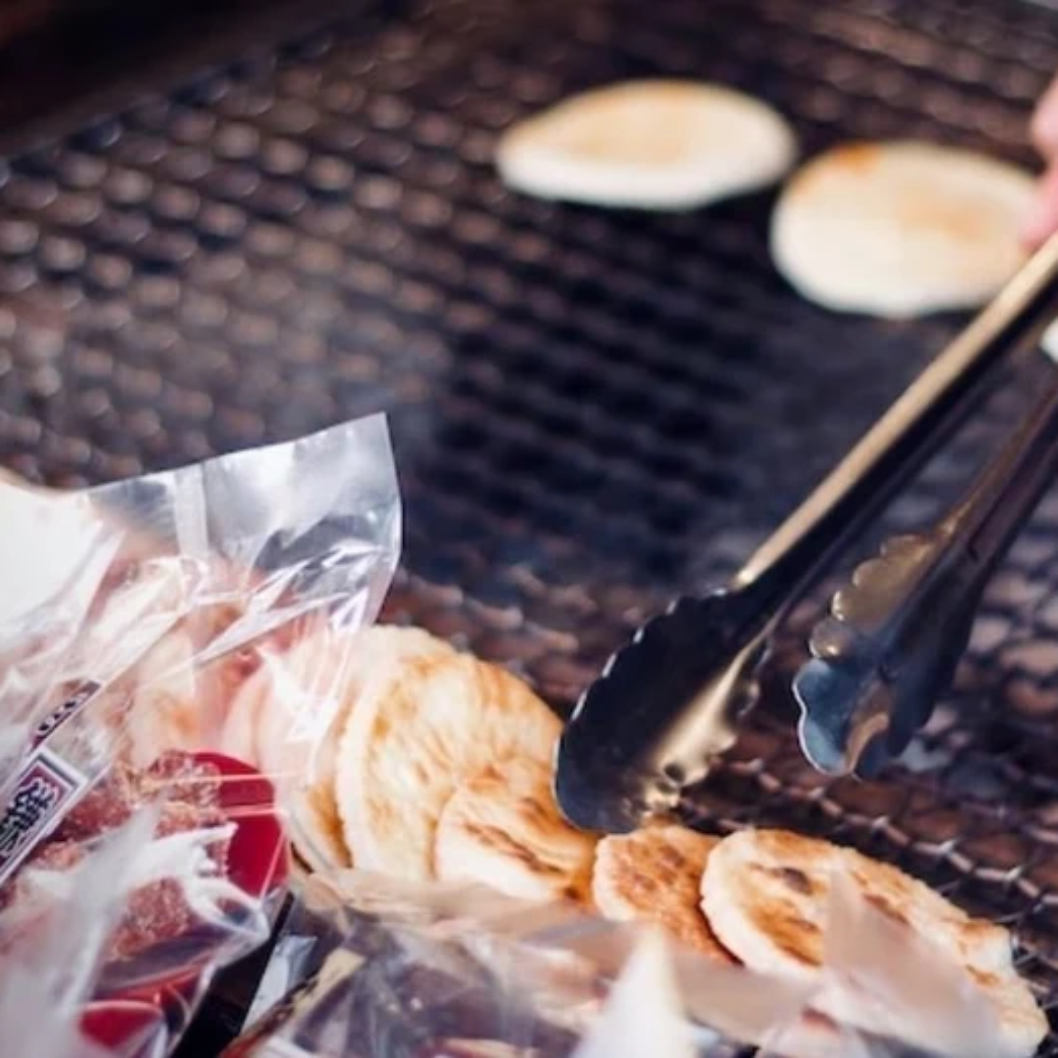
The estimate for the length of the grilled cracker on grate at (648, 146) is 10 centimetres.
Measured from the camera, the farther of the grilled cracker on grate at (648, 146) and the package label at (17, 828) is the grilled cracker on grate.
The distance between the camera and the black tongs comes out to 60 centimetres.
